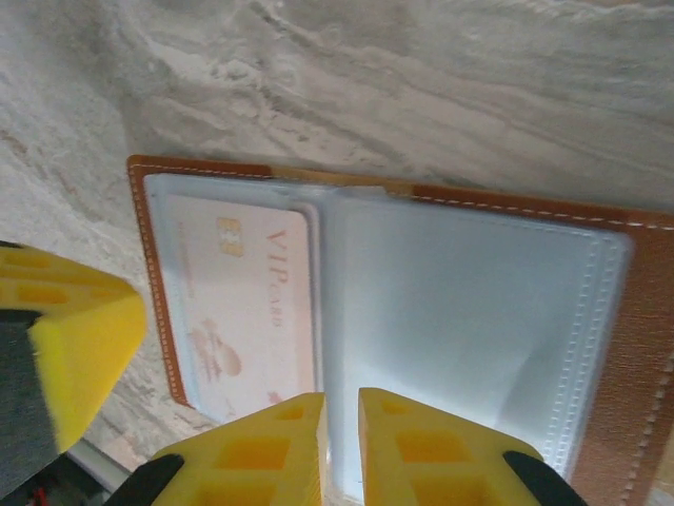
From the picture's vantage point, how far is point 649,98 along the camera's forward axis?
7.2 cm

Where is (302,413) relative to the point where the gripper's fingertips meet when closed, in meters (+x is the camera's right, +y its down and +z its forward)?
(-0.008, -0.005, -0.015)

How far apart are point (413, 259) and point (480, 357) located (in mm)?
27

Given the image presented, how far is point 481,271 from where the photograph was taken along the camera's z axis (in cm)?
8.8

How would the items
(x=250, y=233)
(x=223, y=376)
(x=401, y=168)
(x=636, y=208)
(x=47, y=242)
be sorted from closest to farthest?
(x=636, y=208) < (x=401, y=168) < (x=250, y=233) < (x=223, y=376) < (x=47, y=242)

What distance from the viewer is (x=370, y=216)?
0.099m

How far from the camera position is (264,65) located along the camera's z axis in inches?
4.27

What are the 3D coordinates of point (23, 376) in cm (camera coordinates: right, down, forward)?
(-6.6, 2.6, 8.6)

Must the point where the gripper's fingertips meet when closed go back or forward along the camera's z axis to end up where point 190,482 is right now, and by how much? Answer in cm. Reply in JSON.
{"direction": "back", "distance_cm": 3.6}

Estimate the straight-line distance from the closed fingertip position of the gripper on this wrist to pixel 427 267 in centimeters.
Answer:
3.8

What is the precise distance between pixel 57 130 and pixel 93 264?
0.195 ft

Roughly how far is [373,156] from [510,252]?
4.0 centimetres

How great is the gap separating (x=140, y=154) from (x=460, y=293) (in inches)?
4.73

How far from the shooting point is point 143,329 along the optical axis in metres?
0.123

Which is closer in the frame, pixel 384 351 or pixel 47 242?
pixel 384 351

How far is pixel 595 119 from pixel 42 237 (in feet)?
0.774

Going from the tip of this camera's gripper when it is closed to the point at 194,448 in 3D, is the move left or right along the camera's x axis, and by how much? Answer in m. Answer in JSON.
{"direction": "left", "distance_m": 0.024}

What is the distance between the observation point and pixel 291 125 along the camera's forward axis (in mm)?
110

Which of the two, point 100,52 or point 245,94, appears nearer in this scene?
point 245,94

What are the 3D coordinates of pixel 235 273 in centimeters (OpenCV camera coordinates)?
(-3.2, 0.6, 12.7)

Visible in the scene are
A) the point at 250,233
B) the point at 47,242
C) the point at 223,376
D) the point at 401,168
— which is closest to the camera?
the point at 401,168

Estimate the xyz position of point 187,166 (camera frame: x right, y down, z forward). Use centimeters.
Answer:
(-4.8, -2.8, 13.2)

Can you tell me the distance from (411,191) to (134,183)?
10.6 cm

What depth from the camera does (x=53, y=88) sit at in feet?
0.523

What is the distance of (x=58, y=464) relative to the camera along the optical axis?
0.297 m

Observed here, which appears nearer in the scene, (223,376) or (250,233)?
(250,233)

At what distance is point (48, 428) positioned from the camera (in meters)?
0.093
